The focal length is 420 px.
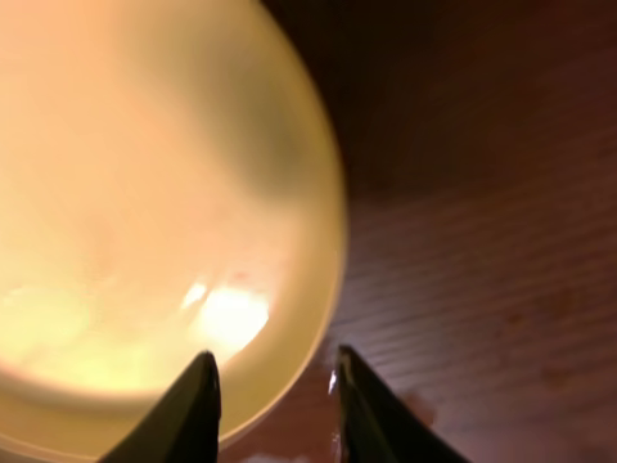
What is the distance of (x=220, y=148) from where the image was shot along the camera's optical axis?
0.124 meters

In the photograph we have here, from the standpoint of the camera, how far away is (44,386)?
0.490 feet

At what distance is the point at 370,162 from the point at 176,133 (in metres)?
0.060

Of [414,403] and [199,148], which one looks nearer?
[199,148]

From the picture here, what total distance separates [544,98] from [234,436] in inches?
6.27

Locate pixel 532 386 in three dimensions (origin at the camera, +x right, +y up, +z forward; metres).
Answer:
(0.078, -0.054, 0.155)

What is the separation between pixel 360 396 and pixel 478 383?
0.336 feet

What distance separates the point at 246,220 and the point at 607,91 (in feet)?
0.357

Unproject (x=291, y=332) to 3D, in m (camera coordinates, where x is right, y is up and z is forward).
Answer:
(-0.006, -0.035, 0.144)

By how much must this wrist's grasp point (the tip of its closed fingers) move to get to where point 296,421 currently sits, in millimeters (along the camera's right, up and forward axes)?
(5, -39, 68)

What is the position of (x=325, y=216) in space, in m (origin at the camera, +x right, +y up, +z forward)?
(0.005, 0.005, 0.132)

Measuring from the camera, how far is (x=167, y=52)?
11.5cm

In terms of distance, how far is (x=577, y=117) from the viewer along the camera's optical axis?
127mm

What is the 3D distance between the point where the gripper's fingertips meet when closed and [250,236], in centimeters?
5.2

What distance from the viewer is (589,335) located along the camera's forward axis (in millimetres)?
148

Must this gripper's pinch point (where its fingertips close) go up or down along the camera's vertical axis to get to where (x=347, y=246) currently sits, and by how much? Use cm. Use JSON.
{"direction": "up", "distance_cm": 3.0}

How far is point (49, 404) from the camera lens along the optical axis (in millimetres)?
152

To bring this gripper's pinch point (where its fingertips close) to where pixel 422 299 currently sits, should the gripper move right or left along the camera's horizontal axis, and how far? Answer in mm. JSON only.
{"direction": "right", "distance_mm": 48}

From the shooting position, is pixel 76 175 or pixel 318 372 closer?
pixel 76 175

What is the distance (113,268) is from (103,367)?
41 mm

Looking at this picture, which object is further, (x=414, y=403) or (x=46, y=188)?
(x=414, y=403)

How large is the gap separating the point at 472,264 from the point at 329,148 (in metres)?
0.060

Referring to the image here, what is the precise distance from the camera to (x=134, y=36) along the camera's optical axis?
0.114m

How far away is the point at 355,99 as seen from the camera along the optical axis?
0.125m

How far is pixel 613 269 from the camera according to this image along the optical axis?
14.1 cm
